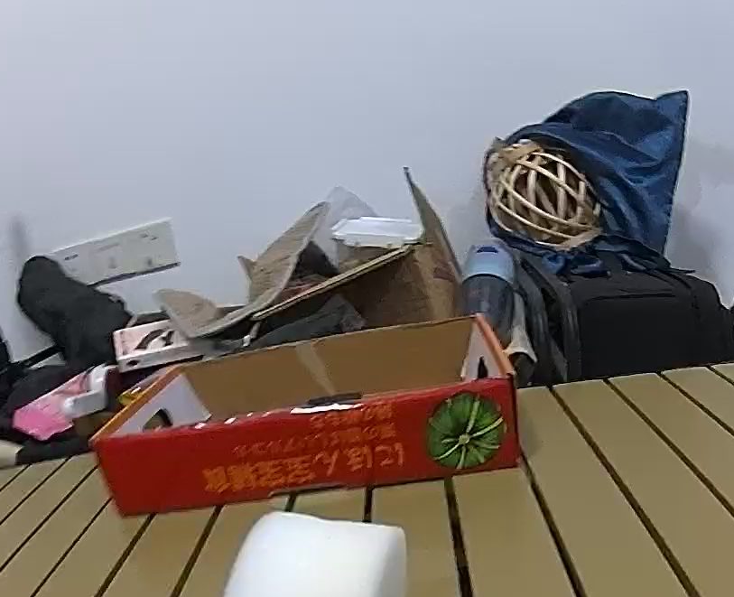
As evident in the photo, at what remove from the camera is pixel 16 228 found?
1.260 meters

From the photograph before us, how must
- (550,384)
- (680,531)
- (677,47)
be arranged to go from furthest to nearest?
1. (677,47)
2. (550,384)
3. (680,531)

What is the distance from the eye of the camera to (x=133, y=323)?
1.061 meters

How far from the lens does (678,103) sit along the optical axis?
0.990 metres

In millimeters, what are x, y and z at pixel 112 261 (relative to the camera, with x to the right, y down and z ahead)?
(-496, -90, 1267)

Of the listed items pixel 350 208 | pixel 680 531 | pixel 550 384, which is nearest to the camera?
pixel 680 531

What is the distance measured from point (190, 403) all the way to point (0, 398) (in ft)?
1.393

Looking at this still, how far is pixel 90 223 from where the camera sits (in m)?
1.259

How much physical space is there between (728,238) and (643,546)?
1089 mm

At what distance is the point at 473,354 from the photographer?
669 mm

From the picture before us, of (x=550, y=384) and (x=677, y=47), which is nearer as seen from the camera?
(x=550, y=384)

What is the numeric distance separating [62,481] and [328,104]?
2.755 feet

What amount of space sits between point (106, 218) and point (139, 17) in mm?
415

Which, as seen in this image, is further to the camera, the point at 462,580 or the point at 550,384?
the point at 550,384

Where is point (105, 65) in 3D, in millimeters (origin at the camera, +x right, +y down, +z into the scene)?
(-494, -490, 1212)

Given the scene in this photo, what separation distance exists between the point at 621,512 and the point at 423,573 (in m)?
0.136

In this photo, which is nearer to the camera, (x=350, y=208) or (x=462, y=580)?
(x=462, y=580)

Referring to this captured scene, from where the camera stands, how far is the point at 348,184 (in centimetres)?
123.9

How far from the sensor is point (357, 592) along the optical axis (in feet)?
0.361

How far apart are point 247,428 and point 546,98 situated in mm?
965

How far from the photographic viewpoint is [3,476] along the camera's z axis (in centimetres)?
69.5

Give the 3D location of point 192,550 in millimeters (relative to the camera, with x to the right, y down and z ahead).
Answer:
(-123, 174, 436)

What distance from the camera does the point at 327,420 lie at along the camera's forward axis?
0.480m
